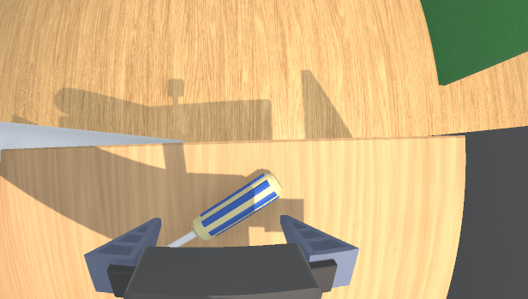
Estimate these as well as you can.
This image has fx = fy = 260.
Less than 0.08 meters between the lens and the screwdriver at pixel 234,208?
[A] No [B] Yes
[A]
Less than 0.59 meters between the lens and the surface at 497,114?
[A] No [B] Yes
[A]
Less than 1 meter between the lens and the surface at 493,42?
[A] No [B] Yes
[B]
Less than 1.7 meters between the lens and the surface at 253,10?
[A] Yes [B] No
[A]
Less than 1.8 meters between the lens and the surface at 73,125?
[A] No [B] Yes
[B]
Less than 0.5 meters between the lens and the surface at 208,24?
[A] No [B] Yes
[A]
